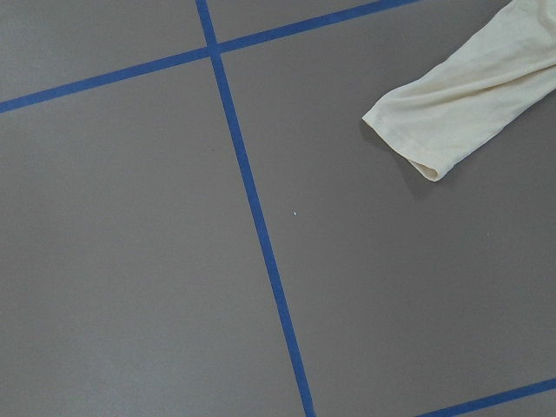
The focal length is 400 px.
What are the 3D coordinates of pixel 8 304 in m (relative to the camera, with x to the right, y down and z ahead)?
(-0.263, 0.091, 0.392)

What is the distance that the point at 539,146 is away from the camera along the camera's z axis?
0.391 meters

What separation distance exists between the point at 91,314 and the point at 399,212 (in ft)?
1.033

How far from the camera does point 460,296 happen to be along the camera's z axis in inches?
15.50

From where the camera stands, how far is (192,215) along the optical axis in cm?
39.1

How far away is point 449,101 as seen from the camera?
1.252ft

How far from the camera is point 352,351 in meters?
0.395

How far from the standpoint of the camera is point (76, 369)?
1.294 feet

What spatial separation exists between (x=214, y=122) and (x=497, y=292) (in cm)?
32.1

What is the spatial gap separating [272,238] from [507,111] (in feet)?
0.832

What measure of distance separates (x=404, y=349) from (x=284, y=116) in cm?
25.5

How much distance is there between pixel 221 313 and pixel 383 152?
8.70 inches

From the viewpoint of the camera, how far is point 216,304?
39.3 centimetres

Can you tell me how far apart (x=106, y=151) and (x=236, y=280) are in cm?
17.6

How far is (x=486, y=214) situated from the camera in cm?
39.2

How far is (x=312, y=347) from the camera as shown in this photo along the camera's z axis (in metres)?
0.394

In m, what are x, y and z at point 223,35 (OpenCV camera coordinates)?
(-0.052, -0.168, 0.387)

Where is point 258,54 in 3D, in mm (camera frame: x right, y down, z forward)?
(-19, -150, 387)
